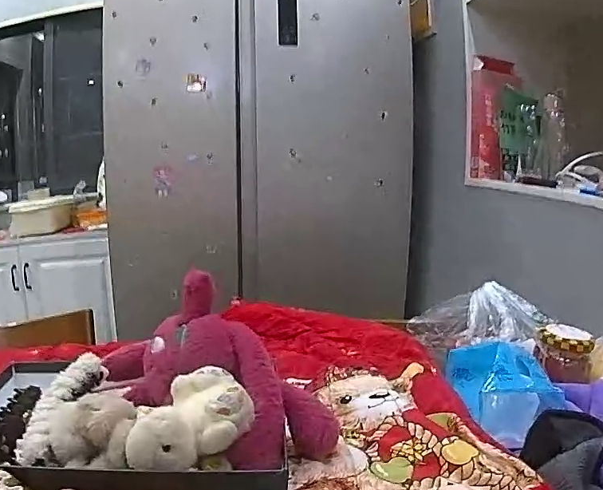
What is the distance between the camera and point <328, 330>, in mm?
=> 682 mm
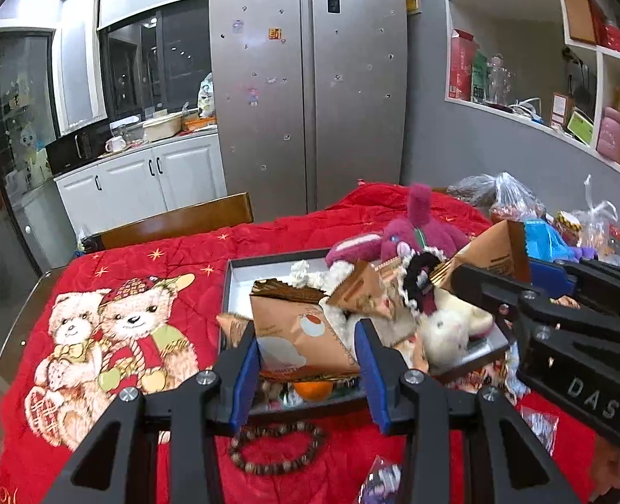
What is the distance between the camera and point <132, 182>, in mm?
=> 1409 mm
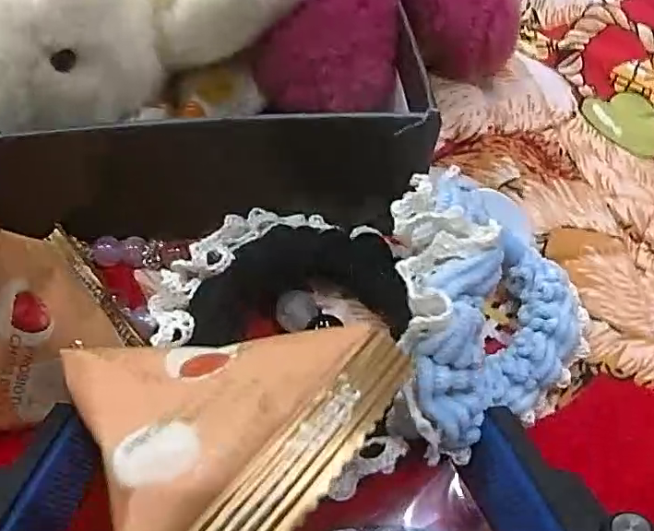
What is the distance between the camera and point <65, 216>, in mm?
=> 137 mm
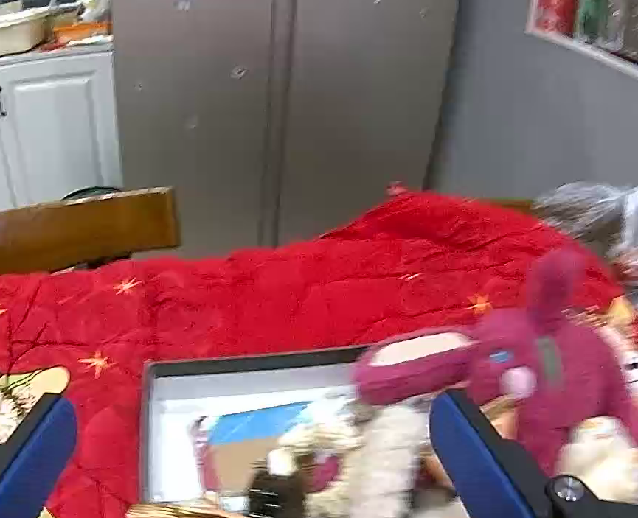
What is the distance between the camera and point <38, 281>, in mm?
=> 357 mm
